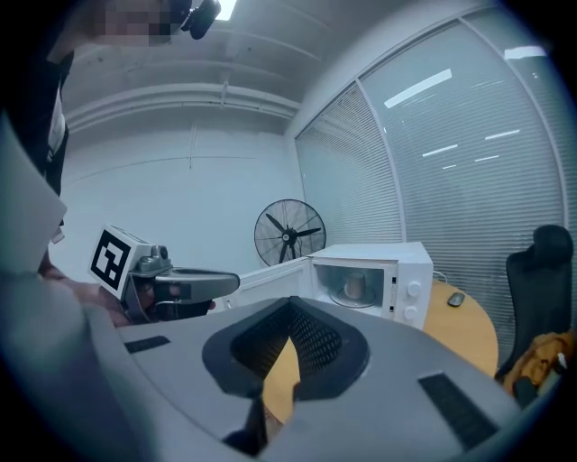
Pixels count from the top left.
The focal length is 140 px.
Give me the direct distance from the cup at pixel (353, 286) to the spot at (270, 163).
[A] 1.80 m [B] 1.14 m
A

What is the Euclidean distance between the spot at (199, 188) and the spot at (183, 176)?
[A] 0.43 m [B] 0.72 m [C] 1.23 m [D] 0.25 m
D

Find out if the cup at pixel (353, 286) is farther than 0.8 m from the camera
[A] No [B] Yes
A

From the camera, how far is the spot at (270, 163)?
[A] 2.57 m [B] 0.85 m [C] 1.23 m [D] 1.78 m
D

